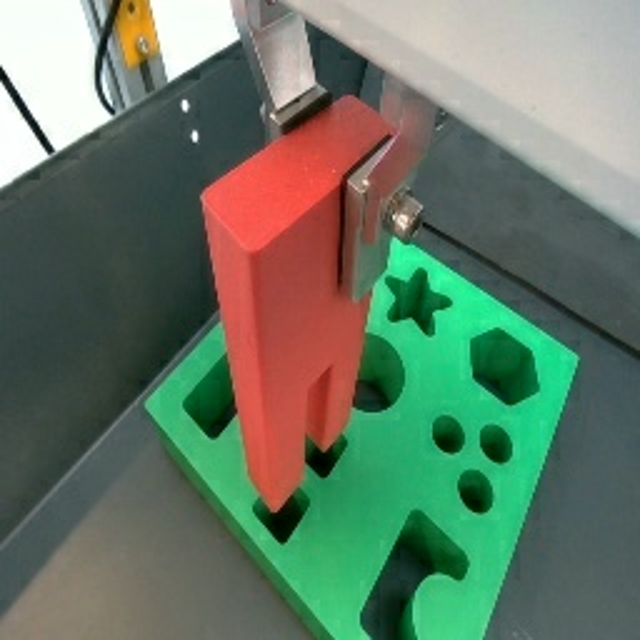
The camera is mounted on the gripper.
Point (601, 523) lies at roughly 0.28 meters from the camera.
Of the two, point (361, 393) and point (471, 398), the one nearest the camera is point (471, 398).
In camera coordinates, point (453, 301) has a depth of 0.32 meters.
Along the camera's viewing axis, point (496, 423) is 0.27 meters out.
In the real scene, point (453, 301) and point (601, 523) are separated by 0.16 meters, point to point.
